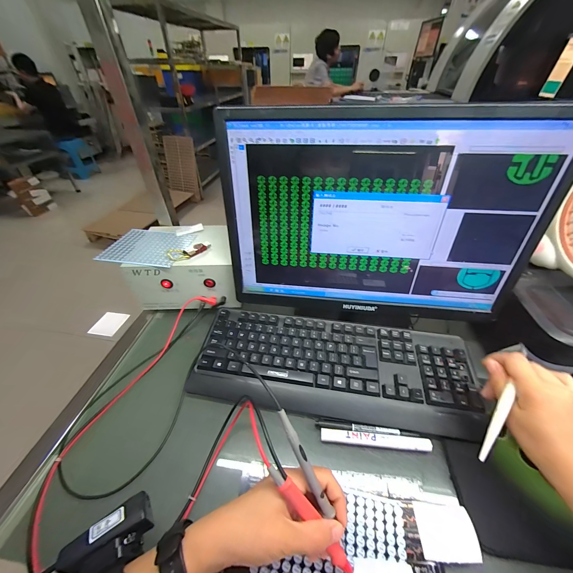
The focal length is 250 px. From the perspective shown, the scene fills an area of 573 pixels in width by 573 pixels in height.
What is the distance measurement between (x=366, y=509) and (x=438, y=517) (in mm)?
77

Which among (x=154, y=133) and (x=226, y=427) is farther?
(x=154, y=133)

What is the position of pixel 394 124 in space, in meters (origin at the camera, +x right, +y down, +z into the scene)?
(0.127, -0.191, 0.296)

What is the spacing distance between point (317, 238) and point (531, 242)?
0.291 m

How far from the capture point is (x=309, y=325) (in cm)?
45.0

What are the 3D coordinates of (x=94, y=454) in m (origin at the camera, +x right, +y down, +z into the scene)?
(-0.258, 0.225, 0.339)

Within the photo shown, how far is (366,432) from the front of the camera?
0.344 metres

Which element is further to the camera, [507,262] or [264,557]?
[507,262]

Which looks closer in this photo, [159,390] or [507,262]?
[507,262]

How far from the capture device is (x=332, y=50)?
2108 millimetres

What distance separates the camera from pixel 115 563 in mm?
216

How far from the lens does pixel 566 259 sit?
15.25 inches

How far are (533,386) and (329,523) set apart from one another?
25.2 cm

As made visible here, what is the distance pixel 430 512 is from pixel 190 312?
466mm

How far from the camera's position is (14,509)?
288mm

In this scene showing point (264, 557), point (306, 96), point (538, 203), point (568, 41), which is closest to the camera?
point (264, 557)

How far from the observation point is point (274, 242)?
0.402 metres

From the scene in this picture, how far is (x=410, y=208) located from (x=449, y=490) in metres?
0.355

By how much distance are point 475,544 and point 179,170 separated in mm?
2720

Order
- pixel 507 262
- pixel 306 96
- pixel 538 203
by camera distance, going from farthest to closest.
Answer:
pixel 306 96 → pixel 507 262 → pixel 538 203

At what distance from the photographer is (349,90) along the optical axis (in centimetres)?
220.9

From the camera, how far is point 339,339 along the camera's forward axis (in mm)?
426

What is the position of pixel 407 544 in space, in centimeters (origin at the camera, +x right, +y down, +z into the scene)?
(12.6, 26.9, 26.3)
